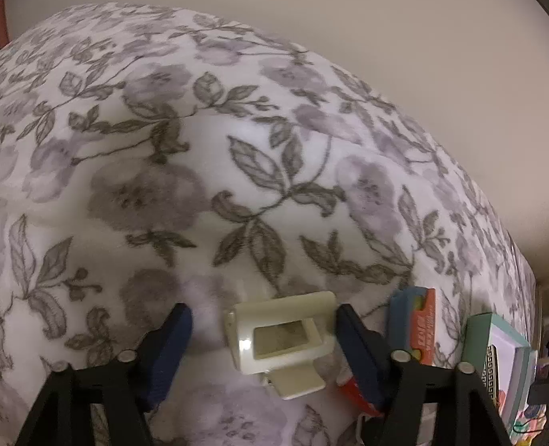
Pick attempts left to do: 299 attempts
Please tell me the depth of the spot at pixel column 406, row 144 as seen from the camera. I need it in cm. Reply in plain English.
It's about 23.9 centimetres away.
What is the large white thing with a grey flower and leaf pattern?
A floral-patterned cloth
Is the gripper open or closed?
Open
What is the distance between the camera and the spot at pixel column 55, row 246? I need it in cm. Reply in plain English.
Maybe 10.0 centimetres.
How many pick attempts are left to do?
299 attempts
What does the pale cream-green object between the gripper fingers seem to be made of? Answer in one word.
Plastic
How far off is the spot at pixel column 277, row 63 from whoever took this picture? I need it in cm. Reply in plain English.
Around 22.7 centimetres.
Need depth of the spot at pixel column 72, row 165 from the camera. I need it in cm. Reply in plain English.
It's 12.2 centimetres away.
